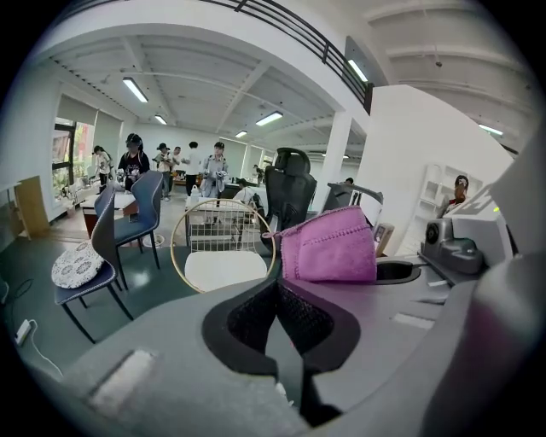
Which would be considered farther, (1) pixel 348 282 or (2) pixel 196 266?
(2) pixel 196 266

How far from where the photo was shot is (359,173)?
7.986ft

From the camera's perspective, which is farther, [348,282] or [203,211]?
[203,211]

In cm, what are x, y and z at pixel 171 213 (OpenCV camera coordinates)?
(-228.7, -4.6, 240.9)

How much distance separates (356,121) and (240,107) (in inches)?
114.21

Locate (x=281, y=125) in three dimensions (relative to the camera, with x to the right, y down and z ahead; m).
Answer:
(0.193, -2.979, 3.755)

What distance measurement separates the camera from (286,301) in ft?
0.287

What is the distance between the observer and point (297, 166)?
0.805 m

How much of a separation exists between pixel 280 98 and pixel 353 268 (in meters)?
3.226

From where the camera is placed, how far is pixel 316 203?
224.7 centimetres

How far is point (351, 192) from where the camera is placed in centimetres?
138.8

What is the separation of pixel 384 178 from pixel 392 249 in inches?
52.24

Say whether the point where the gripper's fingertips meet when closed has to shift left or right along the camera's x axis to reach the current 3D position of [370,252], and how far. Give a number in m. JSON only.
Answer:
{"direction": "right", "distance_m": 0.073}

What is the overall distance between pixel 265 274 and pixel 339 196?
130.7cm

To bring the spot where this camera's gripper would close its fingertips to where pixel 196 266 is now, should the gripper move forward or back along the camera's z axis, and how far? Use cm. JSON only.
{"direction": "forward", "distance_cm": 42.9}

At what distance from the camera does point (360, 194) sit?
132.4 cm

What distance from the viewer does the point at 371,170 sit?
2193 millimetres

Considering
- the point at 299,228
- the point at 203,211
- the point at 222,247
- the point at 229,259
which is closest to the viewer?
the point at 299,228

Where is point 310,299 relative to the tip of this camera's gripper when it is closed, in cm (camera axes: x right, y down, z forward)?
(1.4, -0.1, -3.9)

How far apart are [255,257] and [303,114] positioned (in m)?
3.431

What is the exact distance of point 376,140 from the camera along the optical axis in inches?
79.81

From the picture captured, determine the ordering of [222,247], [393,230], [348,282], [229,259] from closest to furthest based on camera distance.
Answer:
[348,282]
[229,259]
[222,247]
[393,230]

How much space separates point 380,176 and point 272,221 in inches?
95.75

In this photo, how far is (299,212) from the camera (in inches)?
35.41

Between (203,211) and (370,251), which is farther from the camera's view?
(203,211)

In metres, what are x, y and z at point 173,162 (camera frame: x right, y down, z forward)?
(-2.878, -1.512, 2.944)

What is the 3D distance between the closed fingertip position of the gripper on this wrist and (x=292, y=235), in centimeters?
4.2
